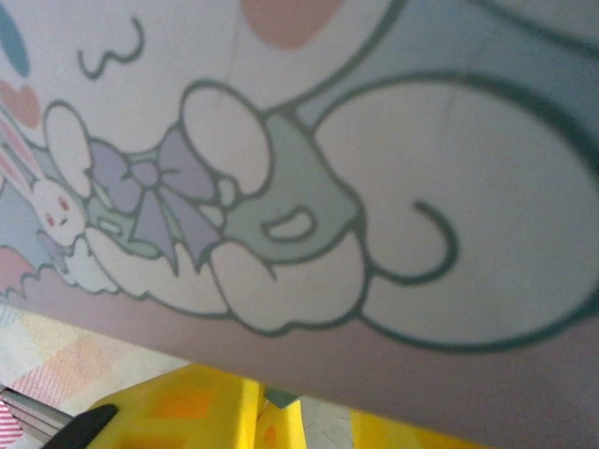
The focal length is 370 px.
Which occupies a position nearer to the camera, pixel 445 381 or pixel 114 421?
pixel 445 381

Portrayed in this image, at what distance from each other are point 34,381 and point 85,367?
18.2cm

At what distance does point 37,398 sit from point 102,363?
263mm

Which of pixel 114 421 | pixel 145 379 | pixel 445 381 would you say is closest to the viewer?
pixel 445 381

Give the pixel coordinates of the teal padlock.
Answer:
(283, 398)

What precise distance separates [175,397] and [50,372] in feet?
1.33

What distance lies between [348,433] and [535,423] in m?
0.15

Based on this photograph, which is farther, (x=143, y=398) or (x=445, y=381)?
(x=143, y=398)

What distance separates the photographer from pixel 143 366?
0.25m

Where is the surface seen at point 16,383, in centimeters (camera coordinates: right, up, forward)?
(-37.1, -21.0, 48.6)

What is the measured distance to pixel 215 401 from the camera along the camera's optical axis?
0.213 feet

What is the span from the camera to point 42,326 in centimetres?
33.0

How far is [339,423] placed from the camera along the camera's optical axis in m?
0.16

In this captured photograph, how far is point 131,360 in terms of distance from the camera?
0.835ft

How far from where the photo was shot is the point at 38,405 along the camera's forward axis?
466 millimetres

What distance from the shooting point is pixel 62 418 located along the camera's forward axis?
0.43 meters

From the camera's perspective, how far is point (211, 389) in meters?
0.07

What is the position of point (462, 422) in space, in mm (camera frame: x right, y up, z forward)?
(16, -19, 35)
